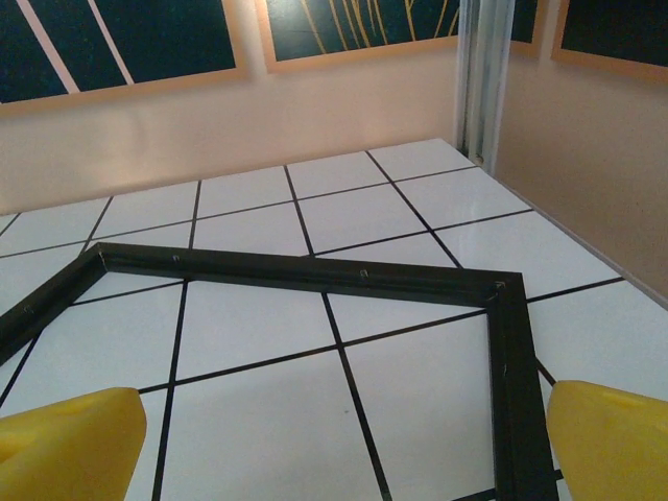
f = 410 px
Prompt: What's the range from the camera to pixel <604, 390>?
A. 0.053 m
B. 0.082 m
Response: B

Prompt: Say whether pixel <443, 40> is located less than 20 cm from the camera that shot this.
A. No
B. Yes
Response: A

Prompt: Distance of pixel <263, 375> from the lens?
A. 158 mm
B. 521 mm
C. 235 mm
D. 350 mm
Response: C

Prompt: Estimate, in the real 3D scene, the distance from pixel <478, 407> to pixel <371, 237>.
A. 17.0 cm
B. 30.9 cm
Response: A

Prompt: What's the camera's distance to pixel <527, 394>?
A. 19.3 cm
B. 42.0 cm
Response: A

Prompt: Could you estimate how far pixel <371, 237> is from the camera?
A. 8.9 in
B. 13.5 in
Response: B

